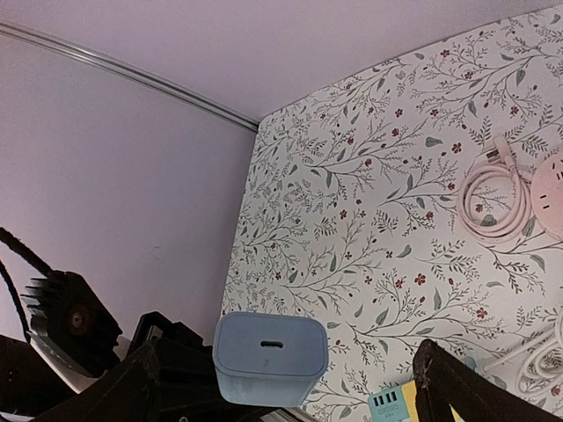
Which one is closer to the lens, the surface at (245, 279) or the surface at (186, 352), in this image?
the surface at (186, 352)

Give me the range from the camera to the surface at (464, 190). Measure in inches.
~14.1 inches

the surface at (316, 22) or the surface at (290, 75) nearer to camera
the surface at (316, 22)

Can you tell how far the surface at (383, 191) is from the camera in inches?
~19.1 inches

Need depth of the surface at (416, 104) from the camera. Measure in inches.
~18.4 inches

